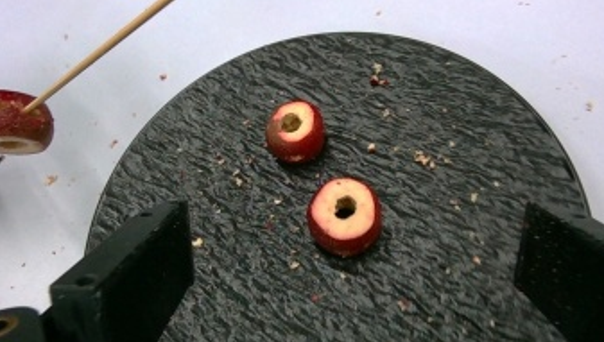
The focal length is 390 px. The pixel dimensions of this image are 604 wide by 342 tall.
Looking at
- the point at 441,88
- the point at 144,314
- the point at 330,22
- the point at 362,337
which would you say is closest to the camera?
the point at 144,314

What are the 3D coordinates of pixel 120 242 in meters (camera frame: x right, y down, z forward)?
(-0.034, 0.013, 0.074)

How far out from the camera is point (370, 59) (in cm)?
20.3

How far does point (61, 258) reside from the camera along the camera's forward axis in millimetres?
205

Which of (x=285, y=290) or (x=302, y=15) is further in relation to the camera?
(x=302, y=15)

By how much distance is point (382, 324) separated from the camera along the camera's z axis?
0.480 feet

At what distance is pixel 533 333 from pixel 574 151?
9.4 cm

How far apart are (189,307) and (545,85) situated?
0.666 ft

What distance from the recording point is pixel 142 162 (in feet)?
0.653

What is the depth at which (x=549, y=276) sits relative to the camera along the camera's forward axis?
80 millimetres

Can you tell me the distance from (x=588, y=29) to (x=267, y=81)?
0.177 meters

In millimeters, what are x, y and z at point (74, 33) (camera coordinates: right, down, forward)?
(-173, -105, 306)

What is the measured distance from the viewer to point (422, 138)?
181mm

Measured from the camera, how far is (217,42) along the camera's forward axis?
0.265m

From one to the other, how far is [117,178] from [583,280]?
0.191 meters

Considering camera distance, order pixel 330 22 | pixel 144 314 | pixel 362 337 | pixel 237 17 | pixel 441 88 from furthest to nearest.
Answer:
pixel 237 17
pixel 330 22
pixel 441 88
pixel 362 337
pixel 144 314

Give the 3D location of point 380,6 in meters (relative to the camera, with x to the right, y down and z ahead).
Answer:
(0.051, -0.105, 0.249)

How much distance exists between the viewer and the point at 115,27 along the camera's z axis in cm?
29.8

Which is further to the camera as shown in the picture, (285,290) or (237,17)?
(237,17)

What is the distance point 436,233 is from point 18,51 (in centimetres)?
33.3

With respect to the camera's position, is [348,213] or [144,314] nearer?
[144,314]

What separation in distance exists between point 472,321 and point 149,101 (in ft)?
0.715

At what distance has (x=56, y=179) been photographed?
23.4cm
